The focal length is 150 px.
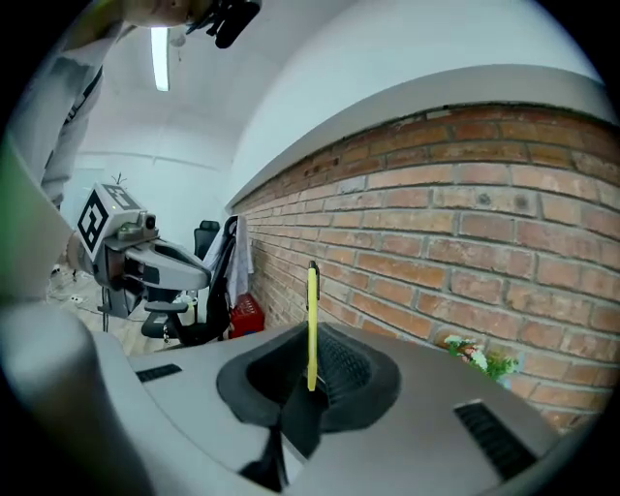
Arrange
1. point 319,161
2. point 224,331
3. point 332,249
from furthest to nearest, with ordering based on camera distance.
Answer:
point 224,331, point 319,161, point 332,249

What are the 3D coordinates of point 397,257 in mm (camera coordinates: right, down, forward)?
(212, 22, 333)

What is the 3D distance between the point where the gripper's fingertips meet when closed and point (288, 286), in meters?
0.62

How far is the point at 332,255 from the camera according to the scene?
0.50 metres

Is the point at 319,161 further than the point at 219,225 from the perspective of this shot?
No

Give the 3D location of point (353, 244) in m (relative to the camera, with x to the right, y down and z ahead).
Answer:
(0.125, -0.011, 0.438)

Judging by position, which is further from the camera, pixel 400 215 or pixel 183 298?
pixel 183 298

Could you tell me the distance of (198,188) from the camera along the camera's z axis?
7.161ft

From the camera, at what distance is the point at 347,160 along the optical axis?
0.48m

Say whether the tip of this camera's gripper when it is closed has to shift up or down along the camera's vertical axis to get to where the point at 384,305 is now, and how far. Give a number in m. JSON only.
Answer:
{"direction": "down", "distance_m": 0.096}

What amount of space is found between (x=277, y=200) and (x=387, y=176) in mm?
701

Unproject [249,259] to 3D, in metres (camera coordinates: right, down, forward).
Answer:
(-0.446, 0.077, 0.991)

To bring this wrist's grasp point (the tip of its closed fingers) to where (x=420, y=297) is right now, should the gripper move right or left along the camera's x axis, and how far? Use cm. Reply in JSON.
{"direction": "right", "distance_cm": 25.4}

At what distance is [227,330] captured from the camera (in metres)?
0.93

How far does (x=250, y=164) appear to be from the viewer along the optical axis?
1068 mm

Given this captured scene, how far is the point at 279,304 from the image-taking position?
763mm

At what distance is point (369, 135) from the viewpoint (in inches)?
15.93

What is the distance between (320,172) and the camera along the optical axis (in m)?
0.59

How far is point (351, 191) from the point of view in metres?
0.46

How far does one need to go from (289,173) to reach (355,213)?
0.57 m

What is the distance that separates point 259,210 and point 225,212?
1783 millimetres

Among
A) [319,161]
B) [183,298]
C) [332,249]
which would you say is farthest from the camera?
[183,298]

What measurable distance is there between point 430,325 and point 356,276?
0.23 m

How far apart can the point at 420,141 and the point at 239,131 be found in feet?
11.86

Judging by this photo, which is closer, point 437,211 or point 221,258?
point 437,211

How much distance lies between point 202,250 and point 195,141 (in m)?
2.11

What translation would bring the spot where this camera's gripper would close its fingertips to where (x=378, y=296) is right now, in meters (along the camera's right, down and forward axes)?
(0.183, 0.077, 0.254)
